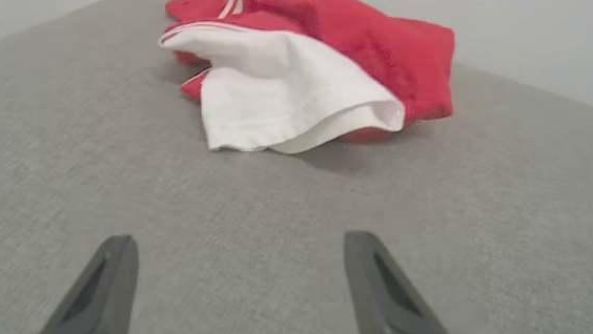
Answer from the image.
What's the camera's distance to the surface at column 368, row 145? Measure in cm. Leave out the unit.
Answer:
33.3
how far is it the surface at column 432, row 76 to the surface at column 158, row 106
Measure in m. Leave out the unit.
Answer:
0.173
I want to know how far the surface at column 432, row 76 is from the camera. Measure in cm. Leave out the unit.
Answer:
32.0
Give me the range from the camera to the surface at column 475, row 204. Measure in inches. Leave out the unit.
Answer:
12.0
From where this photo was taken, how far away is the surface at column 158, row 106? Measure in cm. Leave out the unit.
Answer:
33.2
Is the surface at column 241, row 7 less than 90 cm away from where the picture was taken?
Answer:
Yes.
